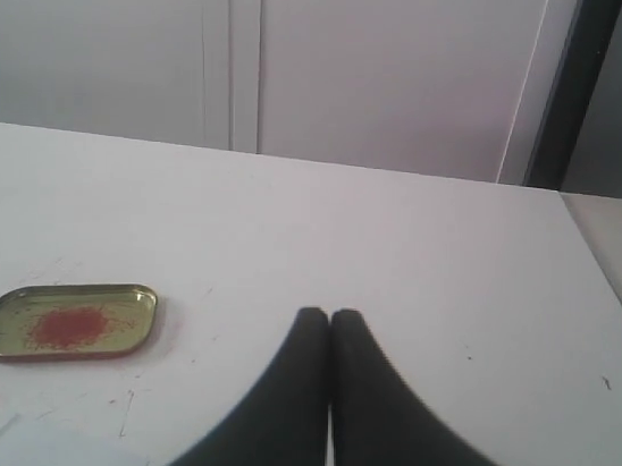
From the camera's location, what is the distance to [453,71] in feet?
2.947

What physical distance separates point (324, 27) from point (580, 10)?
0.385 m

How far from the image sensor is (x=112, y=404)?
42.4 cm

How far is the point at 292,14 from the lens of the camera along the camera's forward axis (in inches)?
34.92

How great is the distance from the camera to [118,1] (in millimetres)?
915

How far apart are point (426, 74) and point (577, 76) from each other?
0.230 m

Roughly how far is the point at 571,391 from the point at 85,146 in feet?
2.168

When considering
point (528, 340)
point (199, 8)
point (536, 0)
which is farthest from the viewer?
point (199, 8)

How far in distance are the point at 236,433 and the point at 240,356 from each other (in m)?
0.407

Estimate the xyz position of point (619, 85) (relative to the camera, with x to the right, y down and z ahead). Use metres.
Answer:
(0.469, -0.225, 0.835)

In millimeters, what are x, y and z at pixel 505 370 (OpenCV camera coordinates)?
(164, 115, 476)

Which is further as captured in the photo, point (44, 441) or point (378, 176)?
point (378, 176)

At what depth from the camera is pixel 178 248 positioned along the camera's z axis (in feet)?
1.947

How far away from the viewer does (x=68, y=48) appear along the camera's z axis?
968 mm

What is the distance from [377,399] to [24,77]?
43.49 inches

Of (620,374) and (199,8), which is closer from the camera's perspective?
(620,374)

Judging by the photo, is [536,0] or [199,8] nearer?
[536,0]

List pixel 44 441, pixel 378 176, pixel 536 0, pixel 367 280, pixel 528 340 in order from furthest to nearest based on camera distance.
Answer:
pixel 536 0
pixel 378 176
pixel 367 280
pixel 528 340
pixel 44 441

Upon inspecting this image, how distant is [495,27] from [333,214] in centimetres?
43.8

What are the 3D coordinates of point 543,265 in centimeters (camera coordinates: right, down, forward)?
(25.3, 3.6, 61.0)

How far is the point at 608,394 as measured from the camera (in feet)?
1.512

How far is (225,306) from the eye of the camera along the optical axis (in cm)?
52.2

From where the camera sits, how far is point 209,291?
537 millimetres
